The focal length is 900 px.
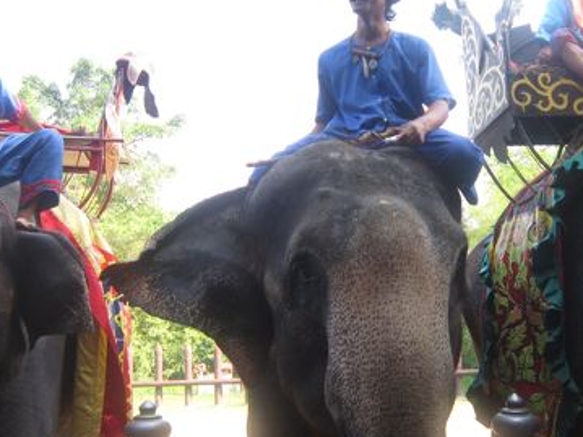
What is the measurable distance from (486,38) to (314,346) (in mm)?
2333

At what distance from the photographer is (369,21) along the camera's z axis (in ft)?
11.6

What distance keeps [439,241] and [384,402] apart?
0.65 metres

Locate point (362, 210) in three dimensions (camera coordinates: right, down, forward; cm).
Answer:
(21, -2, 262)

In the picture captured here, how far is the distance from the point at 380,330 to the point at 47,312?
63.1 inches

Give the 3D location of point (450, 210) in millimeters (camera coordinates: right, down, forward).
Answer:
(552, -28, 3077)

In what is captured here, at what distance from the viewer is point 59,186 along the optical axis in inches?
152

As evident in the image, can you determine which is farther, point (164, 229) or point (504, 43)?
point (504, 43)

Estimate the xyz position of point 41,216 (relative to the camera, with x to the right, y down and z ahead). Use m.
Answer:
(-1.14, -0.01, 4.25)

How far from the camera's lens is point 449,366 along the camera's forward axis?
7.78 feet

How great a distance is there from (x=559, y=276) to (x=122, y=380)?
2.11m

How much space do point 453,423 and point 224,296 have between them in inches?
552

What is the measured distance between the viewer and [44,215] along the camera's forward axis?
4.48m

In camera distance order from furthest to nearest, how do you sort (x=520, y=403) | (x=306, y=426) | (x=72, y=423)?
(x=72, y=423) > (x=306, y=426) > (x=520, y=403)

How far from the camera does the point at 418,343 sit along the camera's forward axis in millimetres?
2306

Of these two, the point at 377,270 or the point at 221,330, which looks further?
the point at 221,330

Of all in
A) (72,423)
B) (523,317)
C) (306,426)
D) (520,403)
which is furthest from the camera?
(72,423)

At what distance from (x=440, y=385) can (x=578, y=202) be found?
4.61ft

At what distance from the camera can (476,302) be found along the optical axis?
4.37m

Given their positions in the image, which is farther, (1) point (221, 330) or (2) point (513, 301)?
(2) point (513, 301)

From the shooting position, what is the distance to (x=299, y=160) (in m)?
3.06

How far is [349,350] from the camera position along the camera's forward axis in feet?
7.74

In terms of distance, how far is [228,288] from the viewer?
308 cm
